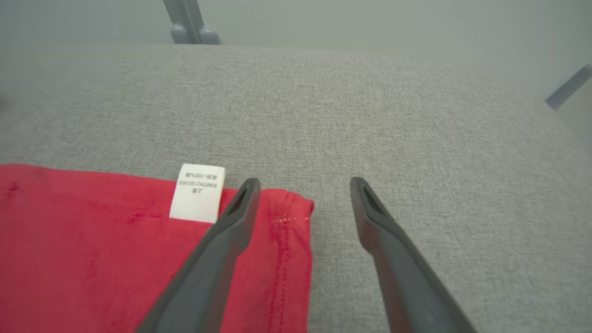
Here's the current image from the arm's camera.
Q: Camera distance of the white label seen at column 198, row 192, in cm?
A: 13.1 cm
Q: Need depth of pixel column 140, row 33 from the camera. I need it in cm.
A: 52.9 cm
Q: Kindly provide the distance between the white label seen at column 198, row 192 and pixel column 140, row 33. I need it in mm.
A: 605 mm
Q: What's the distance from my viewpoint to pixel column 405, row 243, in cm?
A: 7.2 cm
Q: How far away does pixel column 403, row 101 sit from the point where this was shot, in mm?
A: 213 mm
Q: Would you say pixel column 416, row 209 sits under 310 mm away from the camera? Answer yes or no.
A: yes
